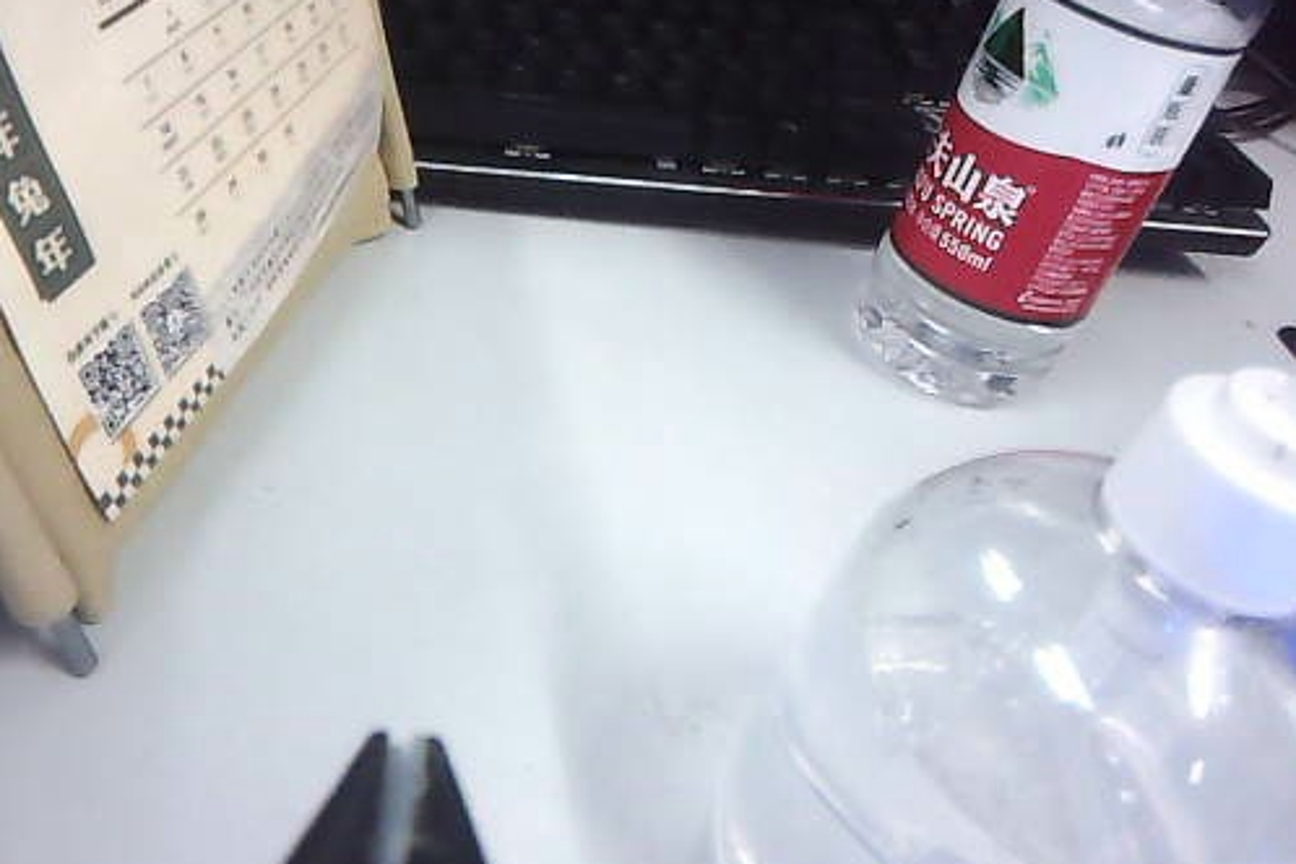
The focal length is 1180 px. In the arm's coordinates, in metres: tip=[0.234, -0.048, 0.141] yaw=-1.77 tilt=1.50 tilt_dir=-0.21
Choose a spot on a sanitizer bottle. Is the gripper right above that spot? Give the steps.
Sanitizer bottle: pixel (1018, 722)
Where the gripper would land: below the picture
Gap right in the picture ≈ 0.091 m
Gap up in the picture ≈ 0.052 m
Picture right, in the arm's axes = (cos(yaw), sin(yaw)) = (cos(-1.77), sin(-1.77)) = (-0.198, -0.980)
Picture up, in the arm's axes = (-sin(yaw), cos(yaw)) = (0.980, -0.198)
Move = gap right · picture right + gap up · picture up = 0.091 · (-0.198, -0.980) + 0.052 · (0.980, -0.198) = (0.033, -0.099) m
Target = tip + move = (0.234, -0.048) + (0.033, -0.099) = (0.267, -0.147) m
Distance to move = √(0.033² + (-0.099)²) = 0.104 m
Lined up (within 0.02 m)? 0.104 ≥ 0.02, so no
